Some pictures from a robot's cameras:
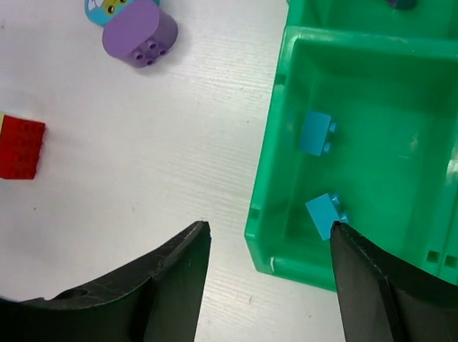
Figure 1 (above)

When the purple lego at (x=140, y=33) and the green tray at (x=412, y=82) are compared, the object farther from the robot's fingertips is the purple lego.
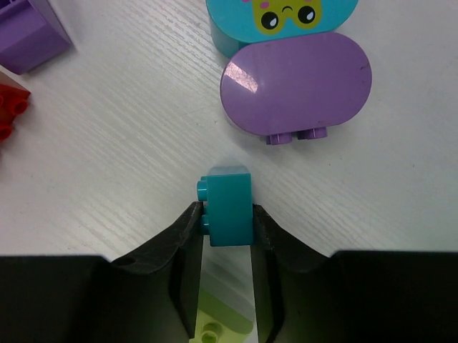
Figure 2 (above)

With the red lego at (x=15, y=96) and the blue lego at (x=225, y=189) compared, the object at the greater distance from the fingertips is the red lego.
